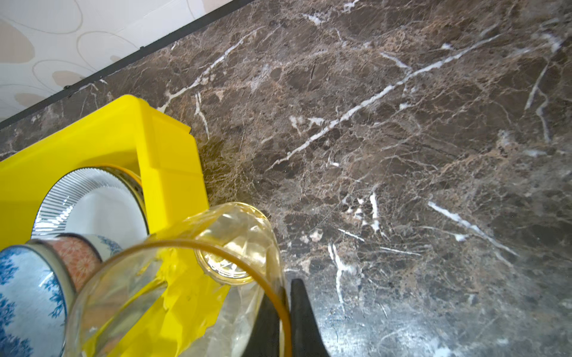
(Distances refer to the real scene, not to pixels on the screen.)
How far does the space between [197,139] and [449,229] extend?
323mm

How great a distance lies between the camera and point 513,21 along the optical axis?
202mm

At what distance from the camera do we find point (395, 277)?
21.5 centimetres

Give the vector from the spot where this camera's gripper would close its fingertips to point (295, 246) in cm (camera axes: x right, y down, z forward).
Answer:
(1.3, 3.0, 15.1)

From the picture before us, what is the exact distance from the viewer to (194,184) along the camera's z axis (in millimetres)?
248

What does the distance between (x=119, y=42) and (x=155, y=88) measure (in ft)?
0.397

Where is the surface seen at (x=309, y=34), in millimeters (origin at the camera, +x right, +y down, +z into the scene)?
(31, -171, 257)

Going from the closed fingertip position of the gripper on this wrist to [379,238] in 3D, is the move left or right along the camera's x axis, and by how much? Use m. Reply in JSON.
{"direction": "right", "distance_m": 0.105}

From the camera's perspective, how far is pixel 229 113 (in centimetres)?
28.0

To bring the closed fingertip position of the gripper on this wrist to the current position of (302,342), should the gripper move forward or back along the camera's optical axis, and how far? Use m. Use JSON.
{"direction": "back", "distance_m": 0.035}

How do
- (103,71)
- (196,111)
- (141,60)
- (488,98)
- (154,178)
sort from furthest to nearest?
(103,71)
(141,60)
(196,111)
(488,98)
(154,178)

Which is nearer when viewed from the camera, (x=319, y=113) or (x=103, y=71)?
(x=319, y=113)

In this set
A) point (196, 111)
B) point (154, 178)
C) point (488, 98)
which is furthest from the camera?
point (196, 111)

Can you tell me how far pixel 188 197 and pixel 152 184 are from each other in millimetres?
45

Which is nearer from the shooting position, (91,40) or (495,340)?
(495,340)

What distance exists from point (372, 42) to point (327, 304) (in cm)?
29.2

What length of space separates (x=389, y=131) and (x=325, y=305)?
20.0 centimetres

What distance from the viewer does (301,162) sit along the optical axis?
9.84 inches

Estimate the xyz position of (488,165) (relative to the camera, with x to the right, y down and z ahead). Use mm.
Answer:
(202, -10, 200)

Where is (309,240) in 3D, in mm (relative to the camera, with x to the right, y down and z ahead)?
(29, 72, 241)

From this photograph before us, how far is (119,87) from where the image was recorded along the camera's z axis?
1.108 ft

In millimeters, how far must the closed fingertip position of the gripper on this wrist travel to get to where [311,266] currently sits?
156

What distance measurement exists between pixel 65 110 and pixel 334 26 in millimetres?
484

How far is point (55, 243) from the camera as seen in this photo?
191 mm

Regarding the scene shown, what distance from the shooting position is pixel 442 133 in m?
0.212

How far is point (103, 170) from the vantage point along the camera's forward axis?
24.2cm

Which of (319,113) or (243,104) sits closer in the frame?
(319,113)
